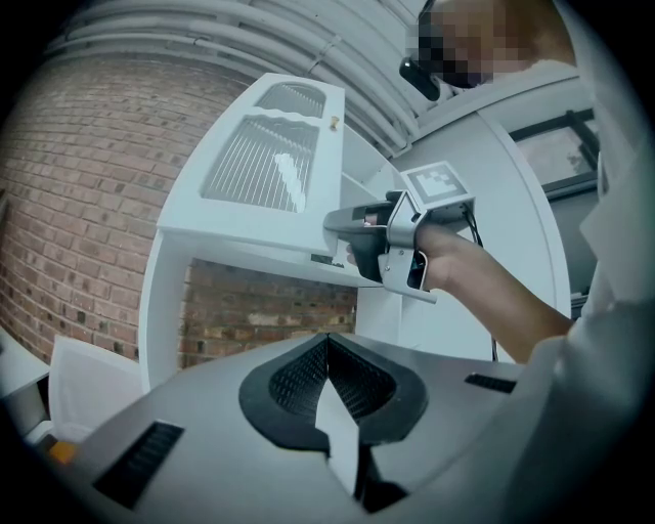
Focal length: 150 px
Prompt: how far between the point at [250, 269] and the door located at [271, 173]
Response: 14.9 in

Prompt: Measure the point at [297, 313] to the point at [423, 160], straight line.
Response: 64.0 in

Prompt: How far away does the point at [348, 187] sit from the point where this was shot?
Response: 20.5 in

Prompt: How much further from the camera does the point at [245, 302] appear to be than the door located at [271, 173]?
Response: 9.7 in

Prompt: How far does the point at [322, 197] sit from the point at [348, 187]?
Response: 12.6 in

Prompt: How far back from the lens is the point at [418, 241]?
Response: 5.9 in

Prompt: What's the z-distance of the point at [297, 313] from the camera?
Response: 24.6 in

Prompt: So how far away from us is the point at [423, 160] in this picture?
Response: 45.2 in

